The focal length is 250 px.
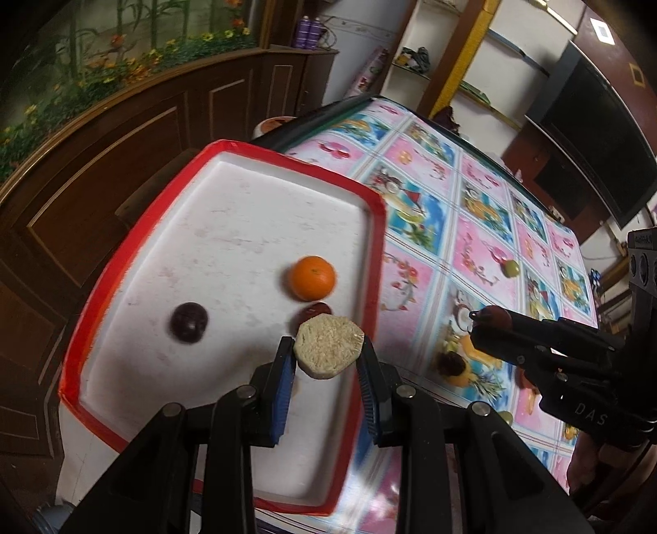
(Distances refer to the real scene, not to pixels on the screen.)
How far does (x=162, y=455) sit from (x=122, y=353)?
144 millimetres

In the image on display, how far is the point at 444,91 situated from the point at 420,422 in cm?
165.4

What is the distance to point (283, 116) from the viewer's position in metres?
1.285

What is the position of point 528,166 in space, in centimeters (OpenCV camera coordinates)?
(134.7, -73.8, 115.6)

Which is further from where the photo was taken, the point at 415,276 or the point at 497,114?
the point at 497,114

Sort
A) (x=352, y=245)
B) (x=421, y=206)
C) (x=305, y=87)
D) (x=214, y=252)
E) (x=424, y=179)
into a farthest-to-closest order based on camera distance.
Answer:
(x=305, y=87)
(x=424, y=179)
(x=421, y=206)
(x=352, y=245)
(x=214, y=252)

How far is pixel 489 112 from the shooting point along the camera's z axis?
3.494ft

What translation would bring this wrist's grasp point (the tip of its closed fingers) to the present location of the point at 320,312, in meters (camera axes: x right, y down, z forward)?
(-0.004, -0.009, 0.056)

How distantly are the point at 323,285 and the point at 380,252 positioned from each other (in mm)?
69

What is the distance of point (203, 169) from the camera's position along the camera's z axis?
0.235m

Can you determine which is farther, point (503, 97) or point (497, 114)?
point (497, 114)

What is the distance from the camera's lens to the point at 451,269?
281 mm

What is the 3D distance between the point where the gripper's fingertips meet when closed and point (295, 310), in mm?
73

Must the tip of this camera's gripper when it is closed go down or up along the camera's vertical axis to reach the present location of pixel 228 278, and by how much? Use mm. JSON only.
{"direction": "up", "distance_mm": 35}

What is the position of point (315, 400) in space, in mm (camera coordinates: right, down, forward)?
(-7, 88, 167)

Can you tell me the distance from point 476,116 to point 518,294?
4.841 feet

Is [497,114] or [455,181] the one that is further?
[497,114]

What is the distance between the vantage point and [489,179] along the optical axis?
48.4 cm

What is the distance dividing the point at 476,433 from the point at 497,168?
0.755 m

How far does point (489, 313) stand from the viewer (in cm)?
13.8

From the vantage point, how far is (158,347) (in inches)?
5.97

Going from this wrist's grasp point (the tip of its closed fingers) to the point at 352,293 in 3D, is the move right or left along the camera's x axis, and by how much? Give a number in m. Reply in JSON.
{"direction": "right", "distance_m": 0.023}

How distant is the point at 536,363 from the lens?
0.094 meters

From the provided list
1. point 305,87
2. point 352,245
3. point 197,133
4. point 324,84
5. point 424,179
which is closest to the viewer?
point 352,245

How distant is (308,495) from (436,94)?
1694 mm

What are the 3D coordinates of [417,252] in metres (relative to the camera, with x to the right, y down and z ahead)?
(0.108, -0.030, 0.282)

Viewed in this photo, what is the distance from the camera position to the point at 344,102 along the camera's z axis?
48.7 cm
